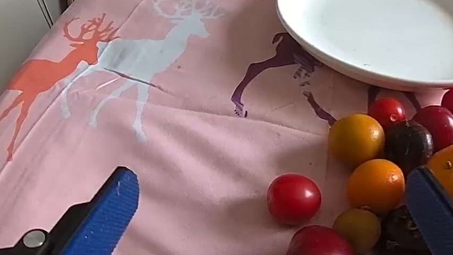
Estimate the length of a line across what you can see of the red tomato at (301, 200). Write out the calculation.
Physical size ≈ 3.3 cm
Edge pixels: (266, 200), (322, 200)
Apparent size = 322 − 266 = 56 px
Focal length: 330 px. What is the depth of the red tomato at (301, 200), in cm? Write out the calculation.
Distance from the camera = focal length × physical size ÷ apparent size = 330 × 3.3 ÷ 56 = 19.4 cm
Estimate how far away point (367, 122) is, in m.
0.21
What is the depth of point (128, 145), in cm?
23.5
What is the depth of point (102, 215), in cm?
8.0
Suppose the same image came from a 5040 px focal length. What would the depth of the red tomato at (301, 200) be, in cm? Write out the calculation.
Distance from the camera = focal length × physical size ÷ apparent size = 5040 × 3.3 ÷ 56 = 297.0 cm
